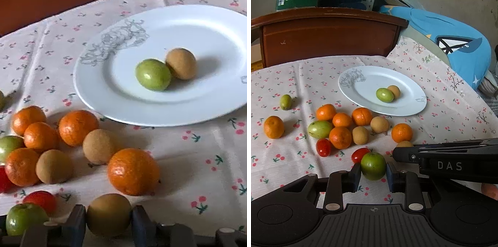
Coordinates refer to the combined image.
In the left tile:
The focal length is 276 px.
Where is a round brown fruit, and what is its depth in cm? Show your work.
Pixel: (109, 214)
Edge pixels: (105, 238), (112, 193)
Size in pixels = √((112 - 105)² + (238 - 193)²) = 46 px
True size ≈ 2.4 cm
Distance from the camera = focal length × true size / size in pixels = 276 × 2.4 / 46 = 14.4 cm
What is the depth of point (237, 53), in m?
0.24
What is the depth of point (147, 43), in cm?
29.7
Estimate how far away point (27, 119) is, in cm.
24.6
